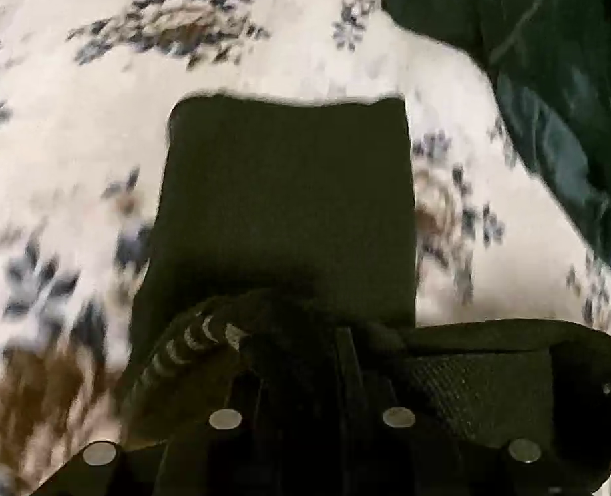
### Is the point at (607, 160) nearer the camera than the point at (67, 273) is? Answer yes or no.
no

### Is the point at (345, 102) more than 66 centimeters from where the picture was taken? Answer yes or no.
no

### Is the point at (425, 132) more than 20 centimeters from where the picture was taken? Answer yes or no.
yes

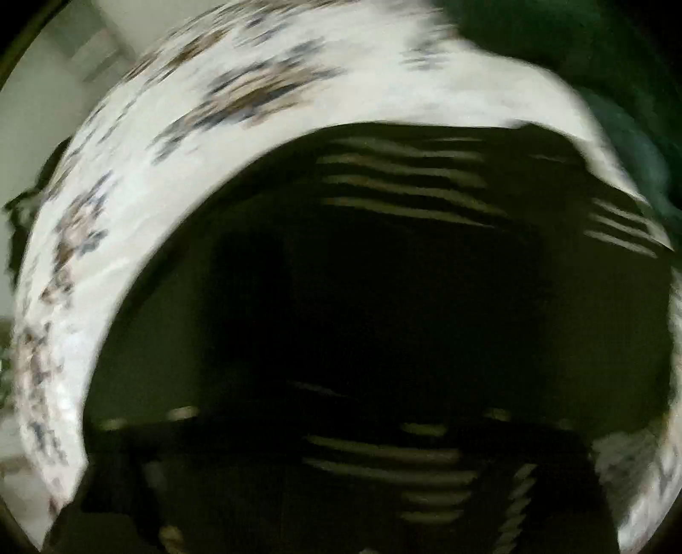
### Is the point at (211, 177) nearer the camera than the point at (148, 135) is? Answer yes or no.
yes

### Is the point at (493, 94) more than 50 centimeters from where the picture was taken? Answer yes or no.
no

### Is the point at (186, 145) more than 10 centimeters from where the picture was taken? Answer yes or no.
yes

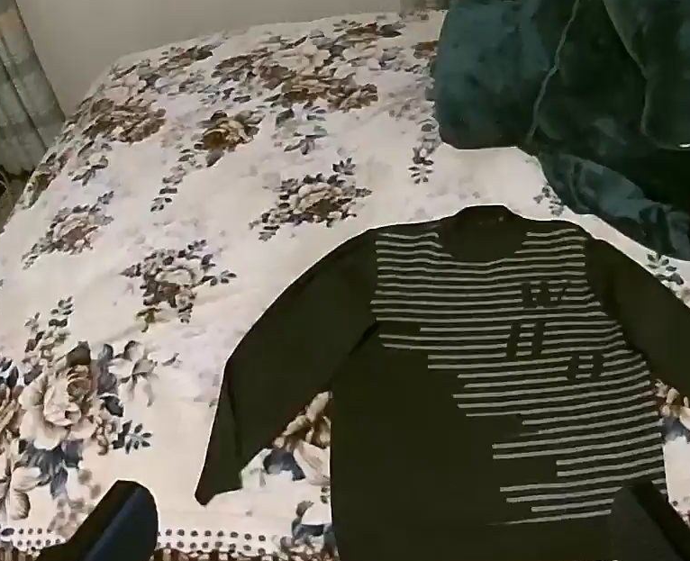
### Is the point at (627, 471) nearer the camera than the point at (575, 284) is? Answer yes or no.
yes

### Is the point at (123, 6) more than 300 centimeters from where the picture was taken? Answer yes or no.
no

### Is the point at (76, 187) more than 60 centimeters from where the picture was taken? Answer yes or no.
yes

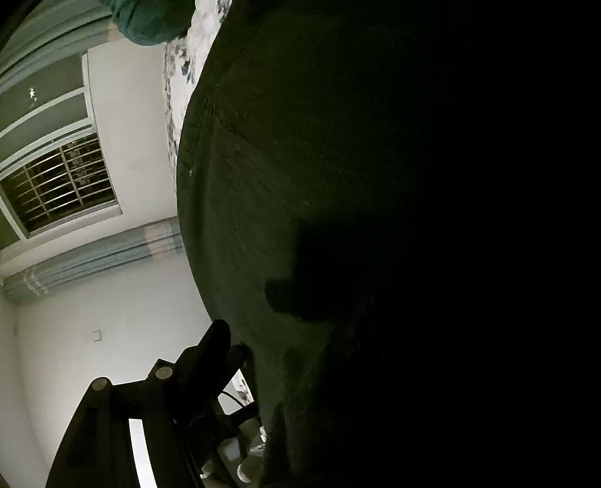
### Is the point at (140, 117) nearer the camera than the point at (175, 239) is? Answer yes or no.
yes

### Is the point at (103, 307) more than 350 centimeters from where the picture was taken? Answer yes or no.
no

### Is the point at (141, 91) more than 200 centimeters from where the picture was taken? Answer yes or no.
no

